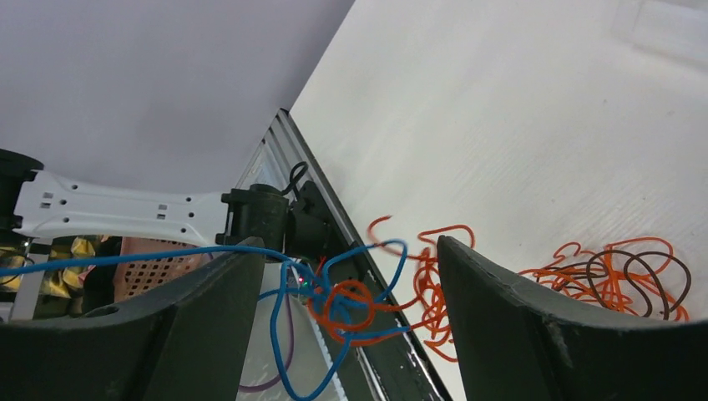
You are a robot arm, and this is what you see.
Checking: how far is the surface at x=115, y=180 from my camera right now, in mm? ~667 millimetres
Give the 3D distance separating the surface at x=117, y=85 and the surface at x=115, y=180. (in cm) ~18.7 centimetres
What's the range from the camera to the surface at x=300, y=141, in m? ~0.623 metres
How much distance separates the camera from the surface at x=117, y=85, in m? ~0.570 metres
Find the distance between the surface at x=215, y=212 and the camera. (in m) ~0.397 metres
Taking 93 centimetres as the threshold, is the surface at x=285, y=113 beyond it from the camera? No
